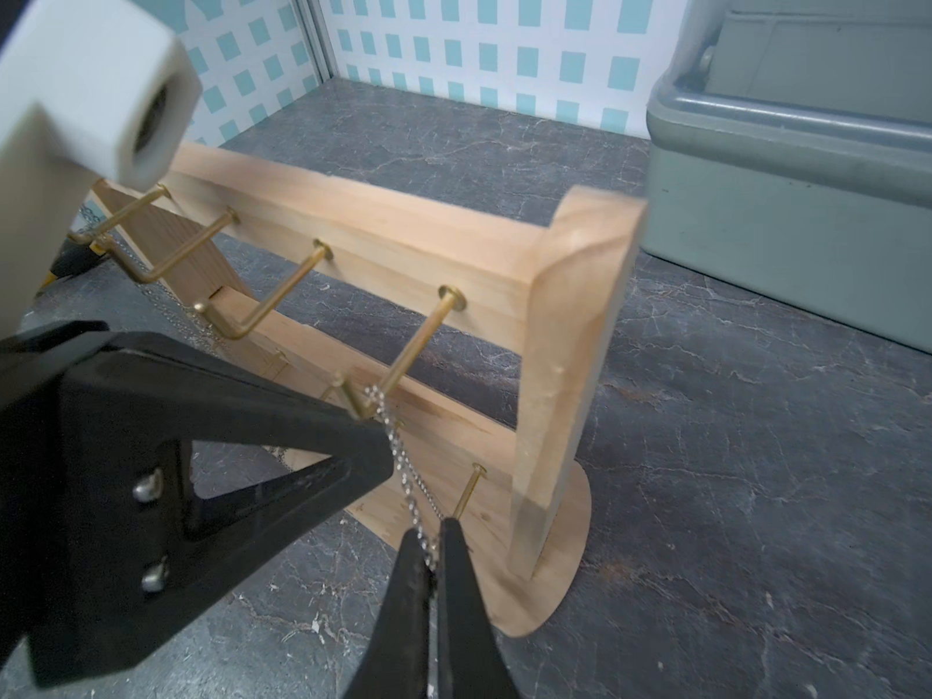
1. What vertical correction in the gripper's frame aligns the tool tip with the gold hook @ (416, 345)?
5.2 cm up
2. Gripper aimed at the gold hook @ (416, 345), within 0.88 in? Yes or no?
no
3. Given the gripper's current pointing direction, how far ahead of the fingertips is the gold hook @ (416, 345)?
0.7 cm
